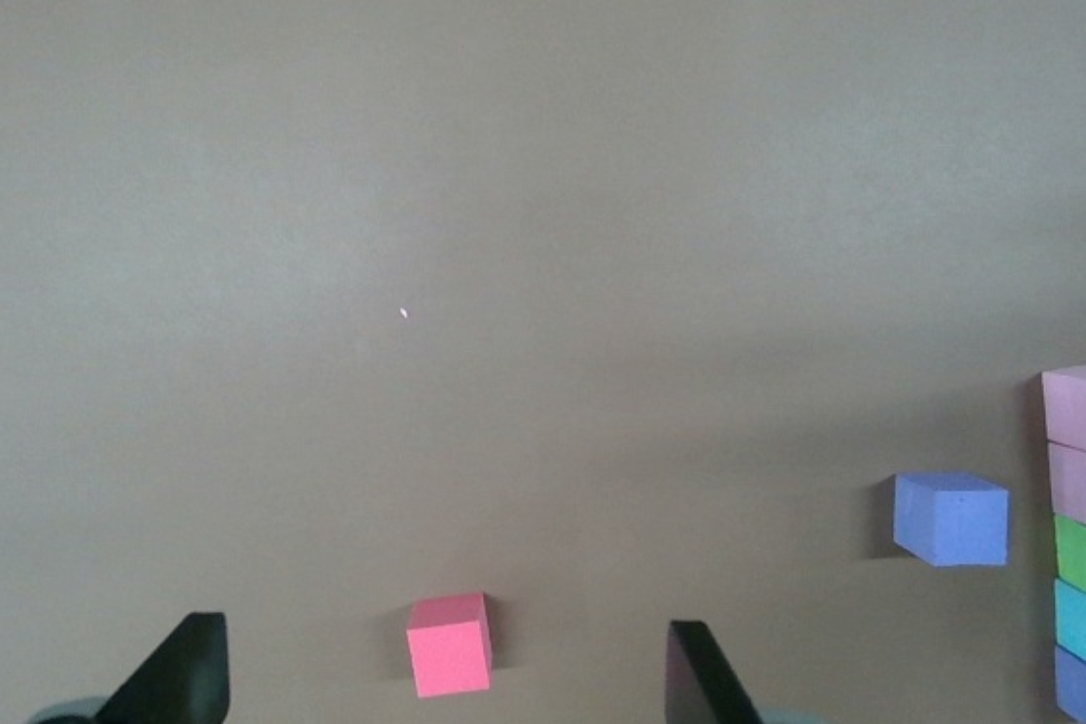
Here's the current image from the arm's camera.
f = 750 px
grip width for the pink block at column 447, row 628: 63 millimeters
